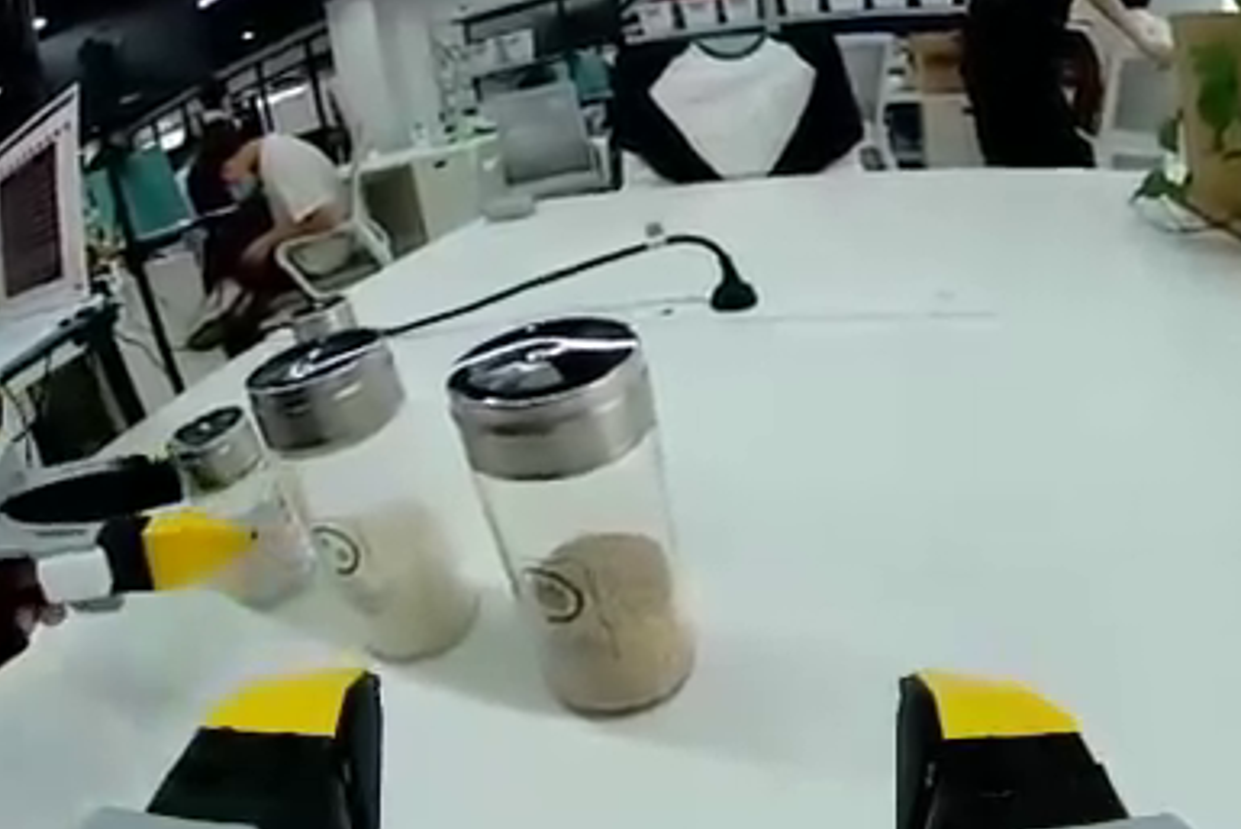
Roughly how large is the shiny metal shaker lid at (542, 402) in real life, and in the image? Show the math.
True span ~ 4.9 cm
Edge pixels: (459, 427), (645, 373)
Span in pixels = sqrt((645 - 459)**2 + (427 - 373)**2) = 194 px
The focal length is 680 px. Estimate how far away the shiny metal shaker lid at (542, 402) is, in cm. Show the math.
Depth = focal length * true span / span in pixels = 680 * 4.9 / 194 = 17.2 cm
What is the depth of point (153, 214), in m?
1.47
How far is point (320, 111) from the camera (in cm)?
523.9
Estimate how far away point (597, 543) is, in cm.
17.6
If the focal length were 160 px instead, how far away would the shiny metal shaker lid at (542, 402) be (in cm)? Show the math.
Depth = focal length * true span / span in pixels = 160 * 4.9 / 194 = 4.0 cm
